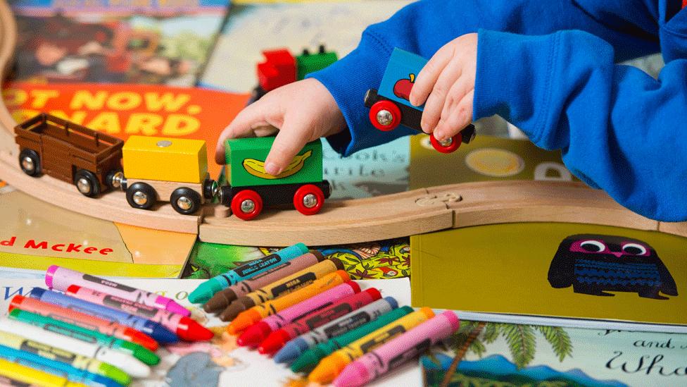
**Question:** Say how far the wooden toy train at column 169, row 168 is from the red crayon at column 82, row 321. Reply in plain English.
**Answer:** The segment joining the wooden toy train at column 169, row 168 and the red crayon at column 82, row 321 has a length of 14.6 centimeters.

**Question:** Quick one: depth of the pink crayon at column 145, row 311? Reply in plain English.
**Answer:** The pink crayon at column 145, row 311 lies at roughly 65.5 centimeters from the camera.

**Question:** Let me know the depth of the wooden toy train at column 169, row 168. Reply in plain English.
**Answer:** The distance from the camera to the wooden toy train at column 169, row 168 is 75.6 centimeters.

